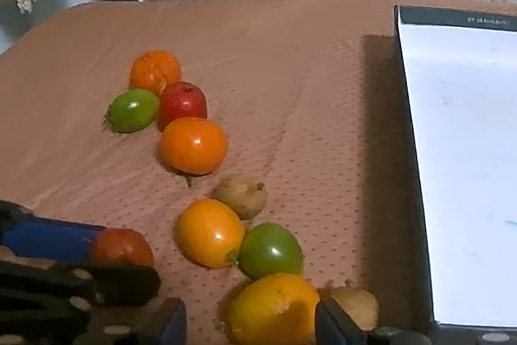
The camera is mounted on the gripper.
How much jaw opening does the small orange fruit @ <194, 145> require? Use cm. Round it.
4
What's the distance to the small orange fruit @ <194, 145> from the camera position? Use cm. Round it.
28
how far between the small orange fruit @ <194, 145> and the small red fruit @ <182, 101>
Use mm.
52
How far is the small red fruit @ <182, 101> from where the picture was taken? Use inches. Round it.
13
